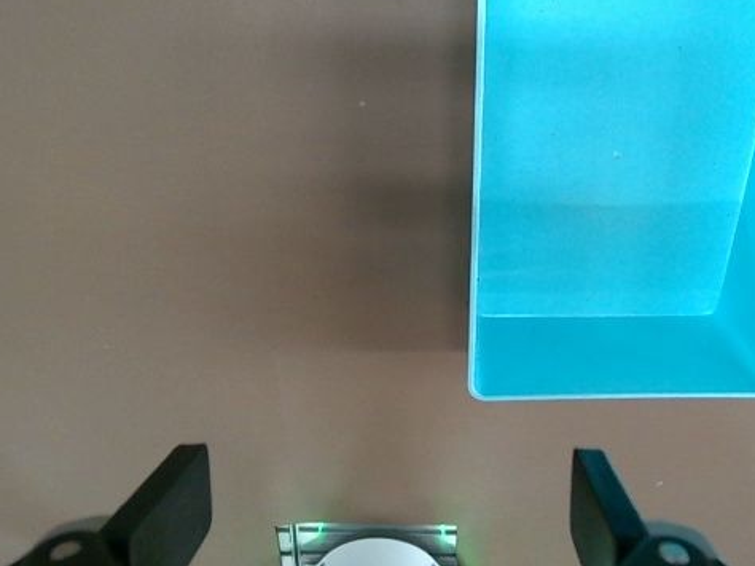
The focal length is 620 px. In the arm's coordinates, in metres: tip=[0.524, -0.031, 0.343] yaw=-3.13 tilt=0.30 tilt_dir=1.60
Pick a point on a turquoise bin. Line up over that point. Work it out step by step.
Turquoise bin: at (676, 82)
Where the gripper would land: (414, 135)
Gap right in the image ≈ 0.198 m
Gap up in the image ≈ 0.040 m
Image right, in the arm's axes = (cos(yaw), sin(yaw)) = (cos(-3.13), sin(-3.13)) = (-1.000, -0.012)
Image up, in the arm's axes = (-sin(yaw), cos(yaw)) = (0.012, -1.000)
Move = gap right × image right + gap up × image up = 0.198 × (-1.000, -0.012) + 0.040 × (0.012, -1.000) = (-0.198, -0.042) m
Goal = tip + move = (0.524, -0.031) + (-0.198, -0.042) = (0.326, -0.073) m
Distance to move = √((-0.198)² + (-0.042)²) = 0.202 m
Already lined up (within 0.02 m)? 0.202 ≥ 0.02, so no
